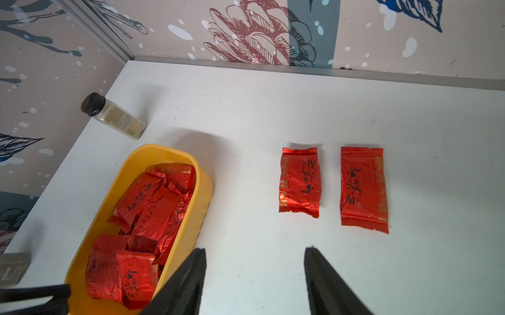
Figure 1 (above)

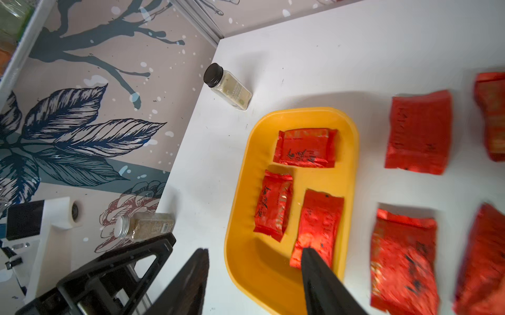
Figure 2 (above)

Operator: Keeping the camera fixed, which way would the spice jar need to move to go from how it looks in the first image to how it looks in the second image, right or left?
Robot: right
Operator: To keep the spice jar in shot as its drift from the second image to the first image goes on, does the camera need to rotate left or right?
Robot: left
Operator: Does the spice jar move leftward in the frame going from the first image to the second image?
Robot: no
